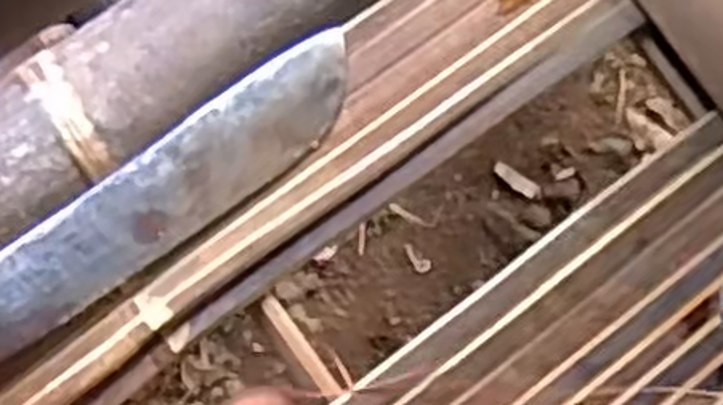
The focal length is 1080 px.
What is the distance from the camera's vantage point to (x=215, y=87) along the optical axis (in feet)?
1.463

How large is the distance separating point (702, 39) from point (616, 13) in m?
0.038

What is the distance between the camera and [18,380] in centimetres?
41.2

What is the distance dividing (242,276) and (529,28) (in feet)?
0.558

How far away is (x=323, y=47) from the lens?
0.462m

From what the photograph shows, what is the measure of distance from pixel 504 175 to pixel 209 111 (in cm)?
41.4

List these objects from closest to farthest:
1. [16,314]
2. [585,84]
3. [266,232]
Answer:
[16,314] < [266,232] < [585,84]

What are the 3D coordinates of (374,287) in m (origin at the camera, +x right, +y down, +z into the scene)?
(0.009, 0.063, 0.808)

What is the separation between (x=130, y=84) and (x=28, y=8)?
22.6 cm

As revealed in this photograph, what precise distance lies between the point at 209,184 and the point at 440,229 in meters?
0.398

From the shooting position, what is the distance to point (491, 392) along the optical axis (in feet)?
1.517

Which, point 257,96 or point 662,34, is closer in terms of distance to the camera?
point 257,96

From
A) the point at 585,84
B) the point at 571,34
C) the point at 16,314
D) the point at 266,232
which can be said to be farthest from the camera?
the point at 585,84

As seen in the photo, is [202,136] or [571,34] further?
[571,34]

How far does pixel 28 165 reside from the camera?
415mm

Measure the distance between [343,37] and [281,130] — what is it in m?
0.050

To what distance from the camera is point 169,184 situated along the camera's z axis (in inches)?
16.91

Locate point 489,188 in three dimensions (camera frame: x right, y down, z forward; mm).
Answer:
(93, -10, 822)

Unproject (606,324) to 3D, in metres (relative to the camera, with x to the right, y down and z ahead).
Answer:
(0.103, 0.052, 0.479)

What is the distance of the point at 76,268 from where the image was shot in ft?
1.359

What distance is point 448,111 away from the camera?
474 mm

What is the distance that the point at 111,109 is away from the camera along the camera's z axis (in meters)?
0.426
